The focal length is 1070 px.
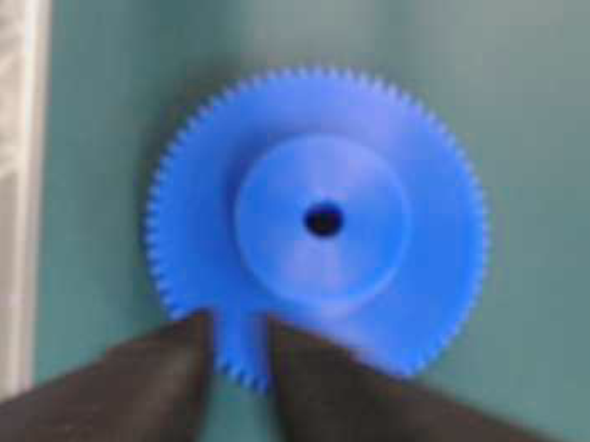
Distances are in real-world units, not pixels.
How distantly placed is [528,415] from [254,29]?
10.40 inches

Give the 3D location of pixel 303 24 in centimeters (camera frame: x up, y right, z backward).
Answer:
(6.6, 0.3, -36.2)

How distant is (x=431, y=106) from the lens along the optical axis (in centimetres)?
35.5

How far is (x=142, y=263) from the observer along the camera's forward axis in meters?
0.322

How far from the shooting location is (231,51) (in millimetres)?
356

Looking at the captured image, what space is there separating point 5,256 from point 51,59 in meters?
0.072

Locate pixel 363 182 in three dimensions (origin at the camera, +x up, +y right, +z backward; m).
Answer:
(0.010, 0.018, -0.281)

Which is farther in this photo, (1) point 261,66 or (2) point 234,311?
(1) point 261,66

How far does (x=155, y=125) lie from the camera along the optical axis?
0.343 m

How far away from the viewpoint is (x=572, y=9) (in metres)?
0.377

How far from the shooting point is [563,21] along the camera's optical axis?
1.227 feet

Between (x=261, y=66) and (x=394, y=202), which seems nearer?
(x=394, y=202)

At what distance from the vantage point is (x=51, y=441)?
111 millimetres

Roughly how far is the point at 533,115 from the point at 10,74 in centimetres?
16.8

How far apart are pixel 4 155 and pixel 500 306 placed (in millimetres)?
155

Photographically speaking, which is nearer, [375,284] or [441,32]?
[375,284]

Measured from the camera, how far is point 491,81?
14.21 inches

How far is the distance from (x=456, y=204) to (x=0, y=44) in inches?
5.64

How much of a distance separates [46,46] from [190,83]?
0.156 ft

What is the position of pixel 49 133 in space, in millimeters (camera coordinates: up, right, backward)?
(28, -77, -337)

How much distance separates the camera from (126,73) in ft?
1.148
